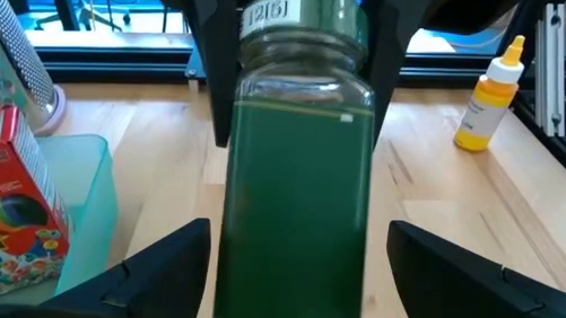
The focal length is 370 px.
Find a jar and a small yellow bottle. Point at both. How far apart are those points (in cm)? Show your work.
Jar: at (289, 279), depth ~ 9.8 cm
Small yellow bottle: at (495, 89), depth ~ 34.8 cm
Offset across the image ~ 24.0 cm
Depth offset = 34.8 - 9.8 = 25.0 cm
Distance = sqrt(offset across the image**2 + depth offset**2) = sqrt(24.0**2 + 25.0**2) = 34.7 cm
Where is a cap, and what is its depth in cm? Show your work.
Pixel: (322, 10)
Opposite edges: (243, 11), (366, 21)
Span in the image = sqrt((366 - 243)**2 + (21 - 11)**2) = 123 px
Actual span ~ 3.8 cm
Depth = focal length * actual span / span in the image = 370 * 3.8 / 123 = 11.4 cm
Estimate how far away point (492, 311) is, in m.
0.064
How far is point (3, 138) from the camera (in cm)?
19.5
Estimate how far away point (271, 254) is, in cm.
9.8
